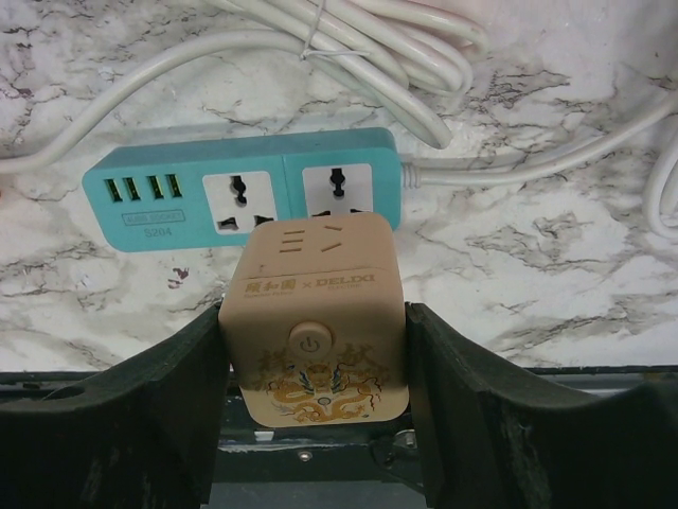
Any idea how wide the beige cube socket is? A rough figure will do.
5 cm.
